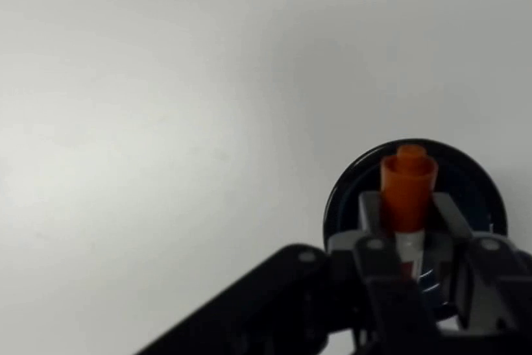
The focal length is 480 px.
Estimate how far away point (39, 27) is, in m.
0.388
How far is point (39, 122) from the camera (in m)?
0.379
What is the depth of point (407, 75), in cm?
36.9
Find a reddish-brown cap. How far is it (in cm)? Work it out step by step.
Location: (407, 168)
Endpoints: (409, 144), (409, 232)
Apparent size = 232 - 144 = 88 px
Real size ≈ 3.0 cm
Distance from the camera = focal length × real size / apparent size = 480 × 3.0 / 88 = 16.4 cm
